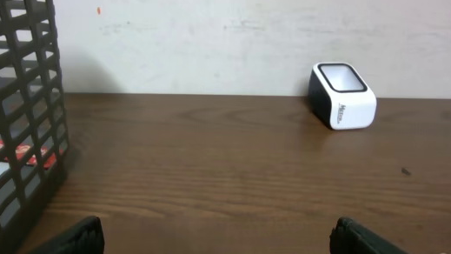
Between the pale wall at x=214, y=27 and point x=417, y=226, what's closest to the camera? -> point x=417, y=226
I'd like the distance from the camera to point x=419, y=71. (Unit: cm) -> 62.8 centimetres
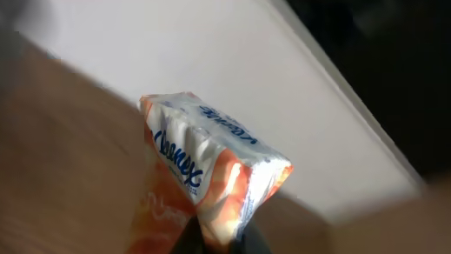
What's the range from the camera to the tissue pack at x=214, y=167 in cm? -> 7.7 centimetres
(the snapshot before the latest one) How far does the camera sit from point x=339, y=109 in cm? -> 48.6 centimetres
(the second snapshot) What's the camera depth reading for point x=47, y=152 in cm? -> 44.8 centimetres
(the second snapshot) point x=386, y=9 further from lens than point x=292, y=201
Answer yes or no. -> no
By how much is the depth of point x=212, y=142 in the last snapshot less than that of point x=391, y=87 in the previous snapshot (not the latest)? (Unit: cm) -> 56.1 centimetres
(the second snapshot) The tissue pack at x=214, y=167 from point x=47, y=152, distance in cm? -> 47.0 centimetres
